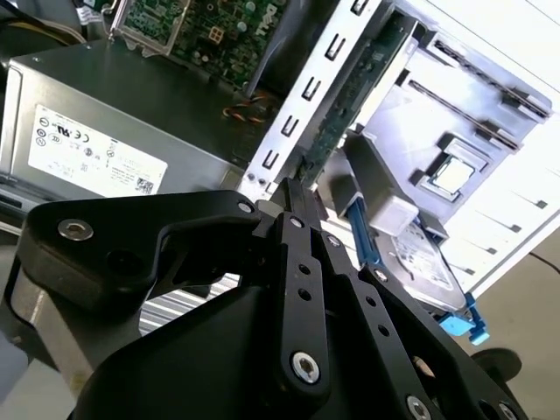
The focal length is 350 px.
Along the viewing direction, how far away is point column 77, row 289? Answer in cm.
Roughly 6.5 cm from the viewpoint.
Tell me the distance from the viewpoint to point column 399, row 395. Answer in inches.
It's about 2.5 in away.
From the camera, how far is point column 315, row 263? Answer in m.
Depth: 0.097 m.
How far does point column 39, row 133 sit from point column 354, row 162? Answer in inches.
Estimated: 10.2 in.
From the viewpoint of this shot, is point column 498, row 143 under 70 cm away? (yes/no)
yes
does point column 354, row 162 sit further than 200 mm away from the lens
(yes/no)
yes
